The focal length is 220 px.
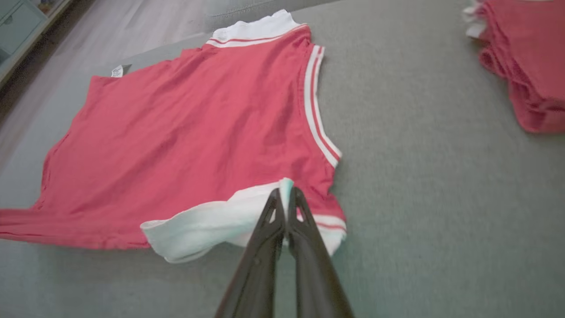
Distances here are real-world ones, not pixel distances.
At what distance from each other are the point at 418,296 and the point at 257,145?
0.19 meters

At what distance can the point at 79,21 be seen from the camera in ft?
6.28

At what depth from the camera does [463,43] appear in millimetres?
244

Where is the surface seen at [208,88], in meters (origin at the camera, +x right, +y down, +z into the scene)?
(-0.096, -0.090, 0.291)

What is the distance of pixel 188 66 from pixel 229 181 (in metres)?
0.20

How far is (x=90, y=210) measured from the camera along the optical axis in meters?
0.26

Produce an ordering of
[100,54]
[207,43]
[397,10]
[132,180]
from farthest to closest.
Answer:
[100,54] > [207,43] > [397,10] > [132,180]

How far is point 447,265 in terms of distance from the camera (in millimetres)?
157

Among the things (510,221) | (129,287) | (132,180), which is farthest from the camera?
(132,180)

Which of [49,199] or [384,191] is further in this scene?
[49,199]

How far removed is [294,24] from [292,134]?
0.21 metres

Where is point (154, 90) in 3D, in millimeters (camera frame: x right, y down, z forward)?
(-186, -98, 325)

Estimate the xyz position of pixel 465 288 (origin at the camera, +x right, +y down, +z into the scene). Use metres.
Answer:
(0.135, 0.095, 0.149)

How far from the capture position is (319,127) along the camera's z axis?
0.23 m

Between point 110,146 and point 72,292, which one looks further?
point 110,146

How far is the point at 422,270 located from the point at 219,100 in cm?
27.2

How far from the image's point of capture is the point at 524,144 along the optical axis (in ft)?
0.59

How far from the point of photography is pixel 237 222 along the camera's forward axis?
14.4cm

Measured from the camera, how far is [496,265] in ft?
0.49

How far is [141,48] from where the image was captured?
1.31 meters

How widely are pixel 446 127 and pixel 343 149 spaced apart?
3.73 inches

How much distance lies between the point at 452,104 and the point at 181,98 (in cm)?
31.7

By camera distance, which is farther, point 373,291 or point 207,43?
point 207,43
